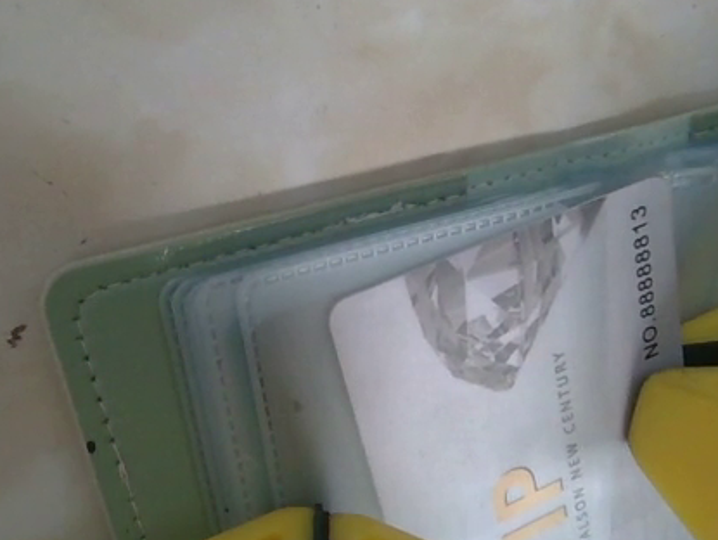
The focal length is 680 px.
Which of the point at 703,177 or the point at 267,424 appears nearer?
the point at 267,424

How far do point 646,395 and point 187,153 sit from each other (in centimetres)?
7.7

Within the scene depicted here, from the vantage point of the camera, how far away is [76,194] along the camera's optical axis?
0.257 feet

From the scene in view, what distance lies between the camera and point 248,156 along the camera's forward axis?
8.6 cm

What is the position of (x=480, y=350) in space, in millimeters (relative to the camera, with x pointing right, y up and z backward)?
(17, -11, -97)

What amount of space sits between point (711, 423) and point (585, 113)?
0.158 ft

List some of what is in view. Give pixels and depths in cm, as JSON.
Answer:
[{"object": "marbled table", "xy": [33, 104], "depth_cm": 7.4}, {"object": "card holder", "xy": [128, 397], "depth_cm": 8.5}]

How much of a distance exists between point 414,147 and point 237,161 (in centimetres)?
2.5

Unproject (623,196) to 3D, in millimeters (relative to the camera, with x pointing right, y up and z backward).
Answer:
(38, 10, -100)

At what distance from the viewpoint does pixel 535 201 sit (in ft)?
0.329

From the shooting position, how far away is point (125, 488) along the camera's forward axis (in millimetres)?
88

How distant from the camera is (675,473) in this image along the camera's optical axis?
0.333 ft

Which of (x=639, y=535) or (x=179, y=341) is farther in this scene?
(x=639, y=535)

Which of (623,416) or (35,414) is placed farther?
(623,416)

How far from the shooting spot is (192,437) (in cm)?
8.8

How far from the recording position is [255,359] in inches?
3.39

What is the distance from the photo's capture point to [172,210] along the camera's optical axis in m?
0.083

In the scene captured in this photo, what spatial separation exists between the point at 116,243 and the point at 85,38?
0.024m
